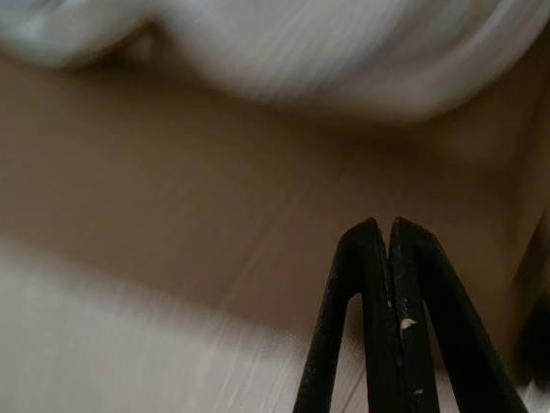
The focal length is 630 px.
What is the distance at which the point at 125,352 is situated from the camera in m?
0.27

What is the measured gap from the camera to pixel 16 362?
29.7 centimetres

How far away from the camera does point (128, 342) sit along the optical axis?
268 millimetres

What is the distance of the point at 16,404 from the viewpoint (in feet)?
1.02

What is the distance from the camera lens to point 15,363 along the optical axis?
0.30 metres

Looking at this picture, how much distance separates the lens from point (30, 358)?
29.3 centimetres

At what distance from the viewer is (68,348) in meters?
0.28

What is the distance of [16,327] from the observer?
28.6 cm

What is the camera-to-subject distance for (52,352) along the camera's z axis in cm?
28.6
